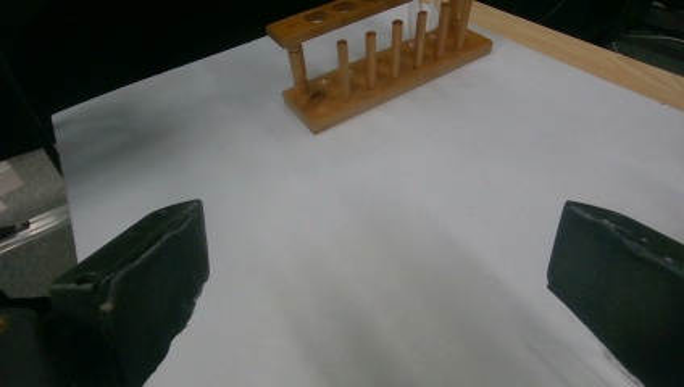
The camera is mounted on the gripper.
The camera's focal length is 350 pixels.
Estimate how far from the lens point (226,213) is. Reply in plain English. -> The depth of point (226,213) is 11 inches.
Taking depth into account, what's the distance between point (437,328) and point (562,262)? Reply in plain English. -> The vector from point (437,328) to point (562,262) has a length of 6 inches.
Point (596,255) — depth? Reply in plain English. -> The distance between the camera and point (596,255) comes out to 3 inches.
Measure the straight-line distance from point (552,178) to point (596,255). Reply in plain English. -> Point (552,178) and point (596,255) are 9 inches apart.
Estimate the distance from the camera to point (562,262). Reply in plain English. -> In this image, the depth of point (562,262) is roughly 3 inches.
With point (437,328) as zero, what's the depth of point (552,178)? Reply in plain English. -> In this image, point (552,178) is behind point (437,328) by roughly 3 inches.
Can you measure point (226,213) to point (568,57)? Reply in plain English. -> As the crow flies, point (226,213) to point (568,57) is 17 inches.
